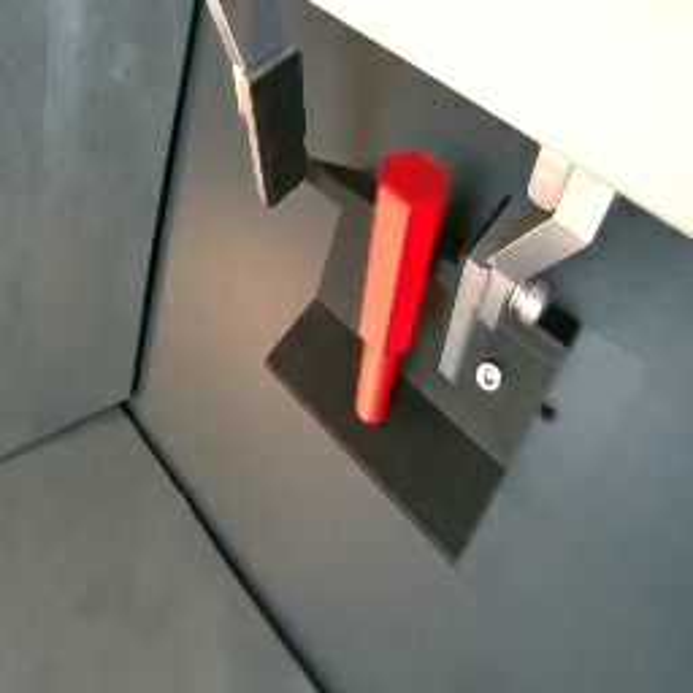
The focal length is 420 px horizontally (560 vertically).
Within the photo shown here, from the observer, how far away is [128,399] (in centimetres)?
37.9

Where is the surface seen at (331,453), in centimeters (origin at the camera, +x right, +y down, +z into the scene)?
(-0.4, 4.9, 25.5)

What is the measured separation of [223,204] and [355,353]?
0.421ft

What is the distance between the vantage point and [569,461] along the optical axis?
0.597 feet

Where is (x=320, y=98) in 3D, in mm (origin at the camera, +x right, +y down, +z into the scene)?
(-10, -101, 230)

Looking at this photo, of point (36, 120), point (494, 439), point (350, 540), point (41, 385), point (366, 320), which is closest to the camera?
point (366, 320)

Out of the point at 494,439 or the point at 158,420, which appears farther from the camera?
the point at 158,420

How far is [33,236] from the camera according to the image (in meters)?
0.306

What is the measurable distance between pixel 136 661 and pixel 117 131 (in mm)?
278

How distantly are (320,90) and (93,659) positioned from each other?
1.075ft

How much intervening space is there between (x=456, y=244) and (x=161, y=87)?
219mm

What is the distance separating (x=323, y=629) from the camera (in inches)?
10.88

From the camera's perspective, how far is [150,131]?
0.949ft

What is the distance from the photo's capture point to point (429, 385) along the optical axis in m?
0.207

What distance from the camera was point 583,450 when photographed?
0.585ft

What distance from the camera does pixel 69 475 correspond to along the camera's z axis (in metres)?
0.358

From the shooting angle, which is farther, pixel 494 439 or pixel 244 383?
pixel 244 383

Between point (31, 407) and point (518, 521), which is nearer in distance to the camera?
point (518, 521)

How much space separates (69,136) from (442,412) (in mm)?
280

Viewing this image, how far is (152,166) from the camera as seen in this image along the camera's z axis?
297 millimetres

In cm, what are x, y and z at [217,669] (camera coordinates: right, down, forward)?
(-8.3, 16.7, 28.8)

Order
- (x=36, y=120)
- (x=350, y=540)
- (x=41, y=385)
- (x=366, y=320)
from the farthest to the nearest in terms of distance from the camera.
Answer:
(x=41, y=385) → (x=36, y=120) → (x=350, y=540) → (x=366, y=320)

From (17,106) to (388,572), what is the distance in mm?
324
